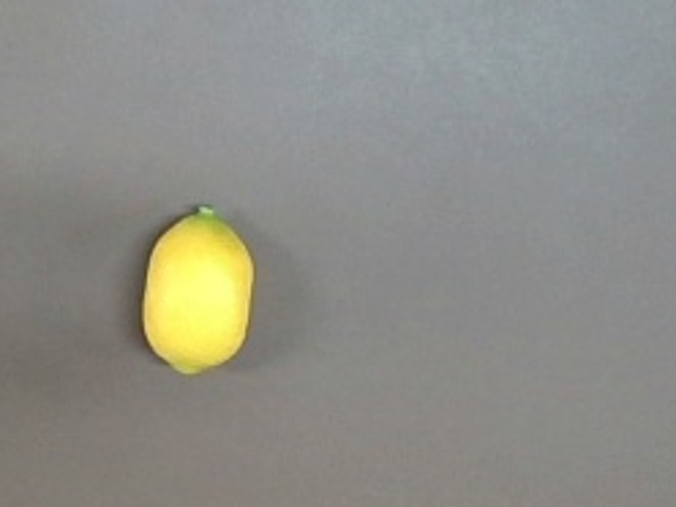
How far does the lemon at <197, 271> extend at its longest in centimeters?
9.3 cm

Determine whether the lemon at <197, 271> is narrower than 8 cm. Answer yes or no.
Yes

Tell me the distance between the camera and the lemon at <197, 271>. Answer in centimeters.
56.4 cm

